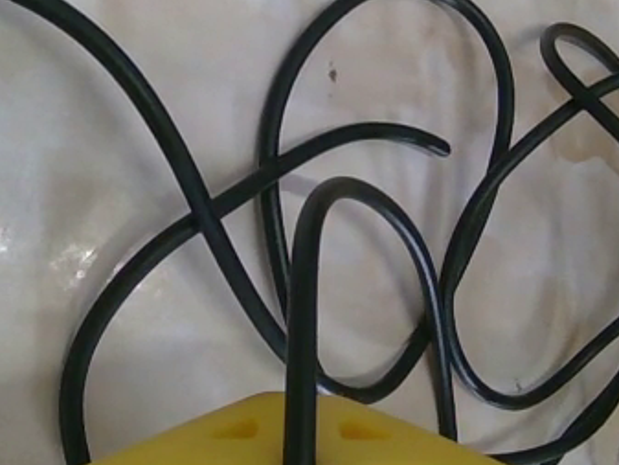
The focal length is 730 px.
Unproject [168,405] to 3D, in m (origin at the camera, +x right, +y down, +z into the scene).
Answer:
(-0.022, 0.026, 0.113)

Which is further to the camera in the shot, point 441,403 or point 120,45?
point 441,403

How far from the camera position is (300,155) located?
0.122 metres

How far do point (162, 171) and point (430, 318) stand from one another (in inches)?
2.53

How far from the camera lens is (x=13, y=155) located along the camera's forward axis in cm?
9.5

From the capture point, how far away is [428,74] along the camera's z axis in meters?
0.144

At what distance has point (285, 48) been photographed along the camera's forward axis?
0.121 meters

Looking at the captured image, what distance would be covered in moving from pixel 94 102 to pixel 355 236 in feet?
0.180

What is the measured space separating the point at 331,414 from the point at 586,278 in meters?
0.121

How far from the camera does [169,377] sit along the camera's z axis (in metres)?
0.113

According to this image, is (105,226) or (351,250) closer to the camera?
(105,226)

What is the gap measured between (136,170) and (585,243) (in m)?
0.124

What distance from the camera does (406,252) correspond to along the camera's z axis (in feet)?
0.472

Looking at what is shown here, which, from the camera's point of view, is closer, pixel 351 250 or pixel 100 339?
pixel 100 339

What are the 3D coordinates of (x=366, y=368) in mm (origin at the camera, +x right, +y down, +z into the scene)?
(11, 25, 139)

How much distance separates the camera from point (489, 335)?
163 mm

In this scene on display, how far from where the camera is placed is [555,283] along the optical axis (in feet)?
0.582

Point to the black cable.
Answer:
(489, 217)
